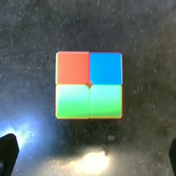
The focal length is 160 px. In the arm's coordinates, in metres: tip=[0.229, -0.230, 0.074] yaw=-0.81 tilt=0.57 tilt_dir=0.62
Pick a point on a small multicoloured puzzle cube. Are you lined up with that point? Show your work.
Small multicoloured puzzle cube: at (89, 84)
Going straight down, the gripper lands at: (88, 123)
Offset right in the picture ≈ -0.003 m
Offset up in the picture ≈ 0.036 m
Picture right, in the arm's axes = (cos(yaw), sin(yaw)) = (cos(-0.81), sin(-0.81)) = (0.689, -0.724)
Picture up, in the arm's axes = (-sin(yaw), cos(yaw)) = (0.724, 0.689)
Move = offset right * picture right + offset up * picture up = -0.003 * (0.689, -0.724) + 0.036 * (0.724, 0.689) = (0.024, 0.027) m
Target = tip + move = (0.229, -0.230) + (0.024, 0.027) = (0.253, -0.203) m
Distance to move = sqrt(0.024^2 + 0.027^2) = 0.036 m
Lined up (within 0.02 m)? 0.036 >= 0.02, so no
